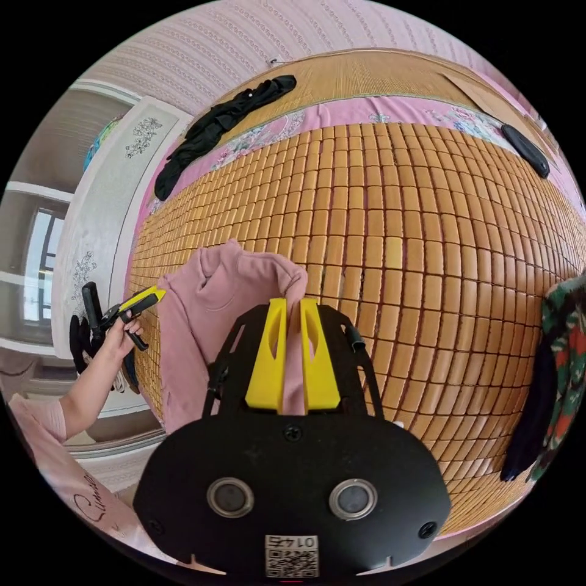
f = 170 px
> Could you tell me how far apart the surface at column 265, row 223 and the surface at column 361, row 151 really are in millimetres?
187
> For my depth test, please say which of the surface at column 203, row 193 and the surface at column 384, row 311 is the farther object.
surface at column 203, row 193
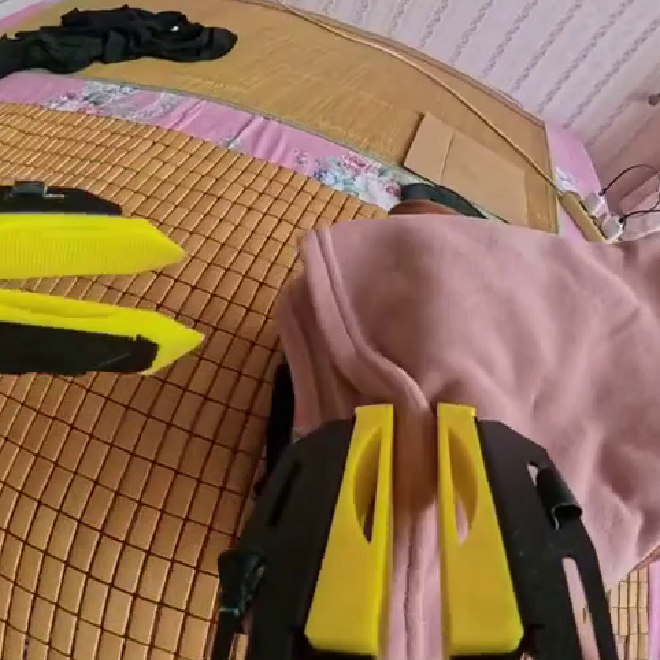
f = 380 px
> Could you tell me how far apart the surface at column 103, row 289 and the surface at column 114, row 169 really are in millimetres?
250
> For my depth test, please say which of the surface at column 114, row 169 and the surface at column 655, row 588 is the farther object.
surface at column 114, row 169
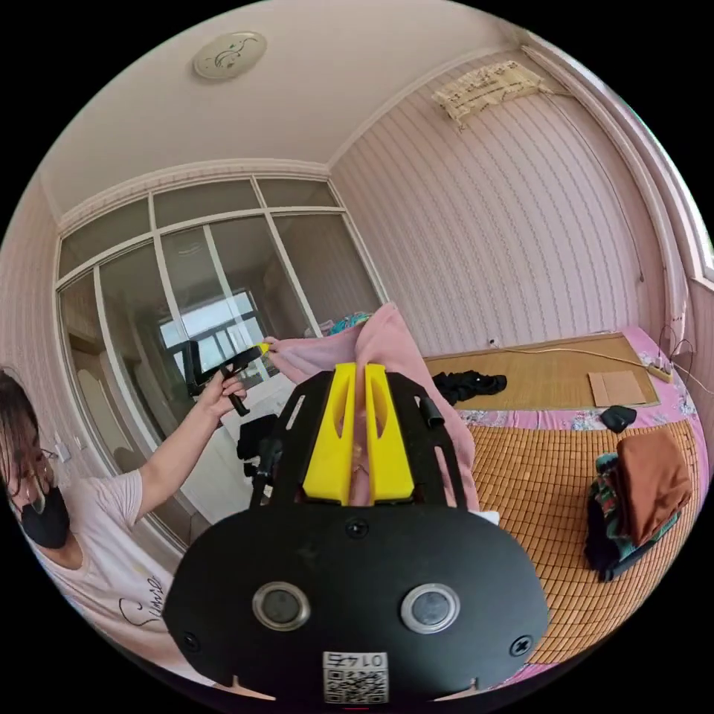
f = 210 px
> Could you tell me how far apart the surface at column 190, row 234 and the surface at column 299, row 466 really are in millimetres?
1712
> For my depth test, please say which of the surface at column 454, row 259 and the surface at column 449, row 346 is the farther object.
surface at column 449, row 346
